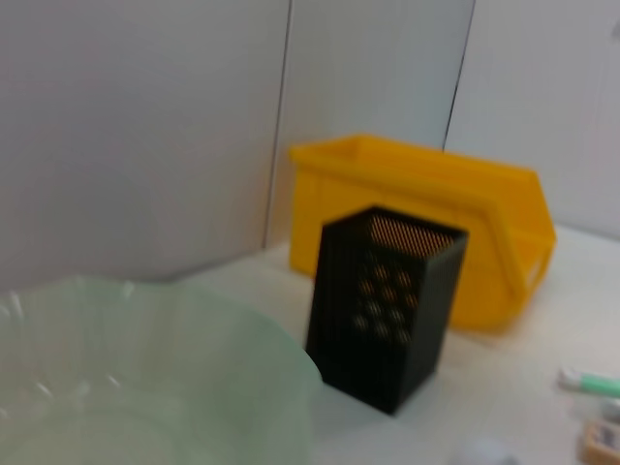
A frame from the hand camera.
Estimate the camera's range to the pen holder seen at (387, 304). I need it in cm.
34.7 centimeters
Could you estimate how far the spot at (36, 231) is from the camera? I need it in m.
0.390 meters
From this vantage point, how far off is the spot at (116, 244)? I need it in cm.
44.7 centimeters
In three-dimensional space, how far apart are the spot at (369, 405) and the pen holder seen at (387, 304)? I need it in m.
0.070 meters
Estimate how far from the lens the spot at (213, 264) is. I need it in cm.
54.3 centimeters
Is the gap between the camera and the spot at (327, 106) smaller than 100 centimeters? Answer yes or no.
yes
